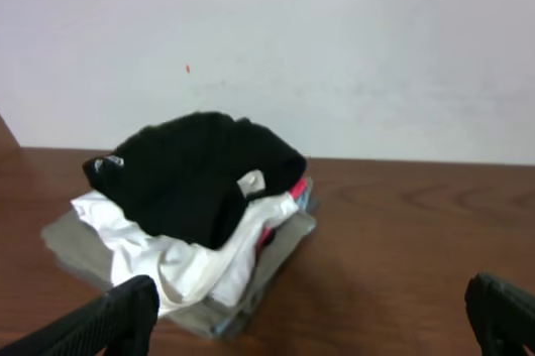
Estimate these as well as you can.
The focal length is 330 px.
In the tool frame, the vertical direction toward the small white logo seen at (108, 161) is down.
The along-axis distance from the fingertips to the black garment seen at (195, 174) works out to 26.7 cm.
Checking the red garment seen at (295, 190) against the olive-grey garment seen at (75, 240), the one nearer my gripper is the red garment.
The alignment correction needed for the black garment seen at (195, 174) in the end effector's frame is 13.5 cm to the left and 9.4 cm down.
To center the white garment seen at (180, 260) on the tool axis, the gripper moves 13.6 cm to the left and 15.5 cm down.
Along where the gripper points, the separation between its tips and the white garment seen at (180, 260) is 19.1 cm.
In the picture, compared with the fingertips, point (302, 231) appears higher.
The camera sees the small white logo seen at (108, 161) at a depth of 38.3 cm.
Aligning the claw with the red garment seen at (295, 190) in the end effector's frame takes 2.4 cm to the left and 13.8 cm down.
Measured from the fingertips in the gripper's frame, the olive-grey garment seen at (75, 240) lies 28.8 cm to the left, 17.3 cm down and 24.6 cm forward.
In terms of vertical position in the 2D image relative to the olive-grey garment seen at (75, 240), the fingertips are further down.
